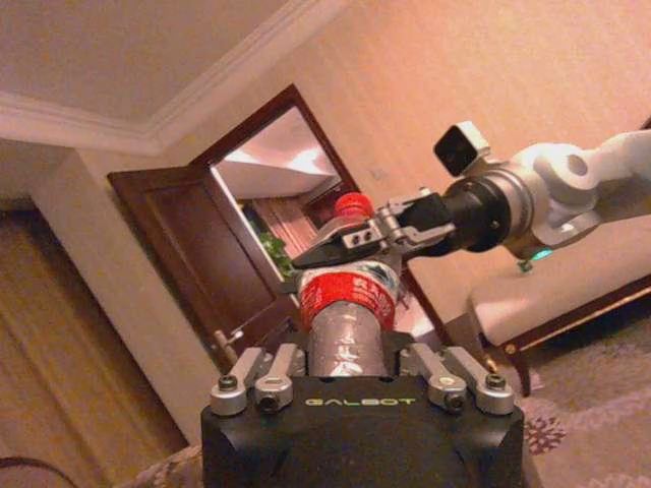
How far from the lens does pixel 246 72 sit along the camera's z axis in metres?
2.55

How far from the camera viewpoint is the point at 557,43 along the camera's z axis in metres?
2.14

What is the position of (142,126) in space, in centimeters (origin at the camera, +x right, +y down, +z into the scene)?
(-123.8, -83.0, 268.4)

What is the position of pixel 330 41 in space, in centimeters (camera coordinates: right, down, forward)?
(2.0, -126.2, 241.1)

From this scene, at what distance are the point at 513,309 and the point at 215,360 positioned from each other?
149.3 cm

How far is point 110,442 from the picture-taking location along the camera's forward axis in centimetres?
213.3

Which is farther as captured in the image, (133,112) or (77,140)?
(133,112)

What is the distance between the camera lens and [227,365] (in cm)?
211.8

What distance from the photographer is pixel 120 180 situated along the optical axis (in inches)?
81.54

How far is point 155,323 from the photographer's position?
2.18m

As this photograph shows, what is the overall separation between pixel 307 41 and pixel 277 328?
1779 millimetres

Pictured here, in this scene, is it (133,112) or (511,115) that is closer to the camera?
(511,115)

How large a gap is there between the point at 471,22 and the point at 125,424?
2.98 m

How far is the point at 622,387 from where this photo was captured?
1.46 meters

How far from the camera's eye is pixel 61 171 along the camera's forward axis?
7.126ft

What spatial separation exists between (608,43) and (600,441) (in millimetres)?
1985

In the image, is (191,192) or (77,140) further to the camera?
(191,192)

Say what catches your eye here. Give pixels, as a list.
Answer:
- bottle (348, 295)
